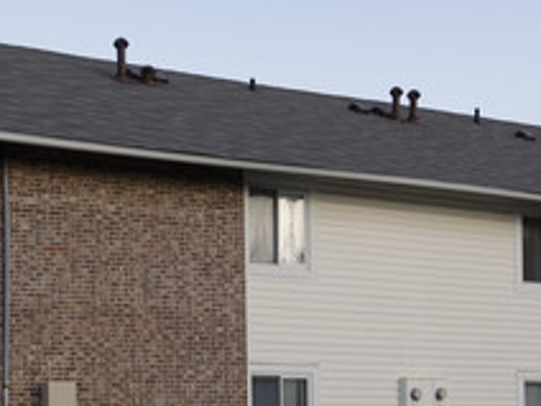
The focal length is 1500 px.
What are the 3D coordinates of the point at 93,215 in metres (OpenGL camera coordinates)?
(-2.50, -0.18, -21.06)

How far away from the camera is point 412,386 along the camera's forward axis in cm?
2438

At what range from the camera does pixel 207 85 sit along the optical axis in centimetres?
2855

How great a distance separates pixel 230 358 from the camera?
72.8 ft

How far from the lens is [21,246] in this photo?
800 inches

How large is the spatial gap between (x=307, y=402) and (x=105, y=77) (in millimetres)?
7047

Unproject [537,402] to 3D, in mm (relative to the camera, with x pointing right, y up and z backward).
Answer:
(4671, -3496, -26418)

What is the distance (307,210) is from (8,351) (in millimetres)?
5787

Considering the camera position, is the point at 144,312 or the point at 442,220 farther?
the point at 442,220

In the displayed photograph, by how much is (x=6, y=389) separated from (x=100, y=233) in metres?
2.69

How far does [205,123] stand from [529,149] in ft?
30.1

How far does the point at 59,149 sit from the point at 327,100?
35.4ft

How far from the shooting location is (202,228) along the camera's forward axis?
22.2 m

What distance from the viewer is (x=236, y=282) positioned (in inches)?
883

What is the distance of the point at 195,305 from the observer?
2192cm

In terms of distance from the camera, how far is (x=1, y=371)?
65.1ft

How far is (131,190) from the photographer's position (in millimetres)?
21490

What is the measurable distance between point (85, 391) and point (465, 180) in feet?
26.1

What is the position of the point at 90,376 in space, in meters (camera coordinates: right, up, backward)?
(-2.50, -2.41, -20.67)

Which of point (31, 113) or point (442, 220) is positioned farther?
point (442, 220)

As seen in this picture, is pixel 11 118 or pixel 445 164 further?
pixel 445 164
